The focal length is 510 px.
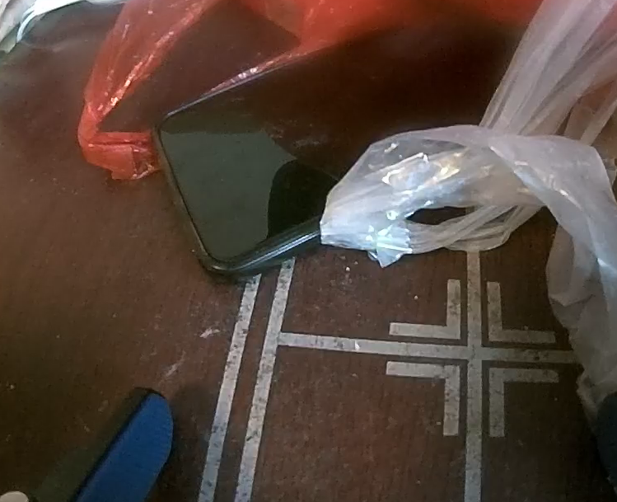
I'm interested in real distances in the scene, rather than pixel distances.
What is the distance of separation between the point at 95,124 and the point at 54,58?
97mm

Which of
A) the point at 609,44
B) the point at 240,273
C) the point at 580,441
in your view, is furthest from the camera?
the point at 240,273

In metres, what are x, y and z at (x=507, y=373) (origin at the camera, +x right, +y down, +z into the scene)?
(0.049, 0.031, 0.117)

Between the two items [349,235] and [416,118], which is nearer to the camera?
[349,235]

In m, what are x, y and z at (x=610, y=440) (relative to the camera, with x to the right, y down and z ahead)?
(0.064, 0.041, 0.090)

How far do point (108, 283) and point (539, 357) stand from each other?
0.12 meters

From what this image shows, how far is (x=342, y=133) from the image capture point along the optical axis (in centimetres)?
16.2

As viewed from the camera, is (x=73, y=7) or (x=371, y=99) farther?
(x=73, y=7)

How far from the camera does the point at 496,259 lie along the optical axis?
13.8 cm

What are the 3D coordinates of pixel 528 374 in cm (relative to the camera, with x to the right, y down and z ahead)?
(5.5, 3.1, 11.6)

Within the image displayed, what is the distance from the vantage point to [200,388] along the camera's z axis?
0.12 m

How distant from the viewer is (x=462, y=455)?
0.350ft

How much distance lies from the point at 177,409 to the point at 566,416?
0.316 ft

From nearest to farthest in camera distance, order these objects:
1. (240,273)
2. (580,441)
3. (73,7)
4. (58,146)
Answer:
1. (580,441)
2. (240,273)
3. (58,146)
4. (73,7)

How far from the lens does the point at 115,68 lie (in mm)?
155

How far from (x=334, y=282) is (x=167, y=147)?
7.5 centimetres

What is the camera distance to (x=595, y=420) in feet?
0.32

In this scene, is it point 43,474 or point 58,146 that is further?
point 58,146

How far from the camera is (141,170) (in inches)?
6.45

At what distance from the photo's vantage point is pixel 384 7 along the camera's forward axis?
15.0 cm

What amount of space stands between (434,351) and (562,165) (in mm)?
57

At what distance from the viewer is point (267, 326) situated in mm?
130

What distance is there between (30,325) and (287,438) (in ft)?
0.28
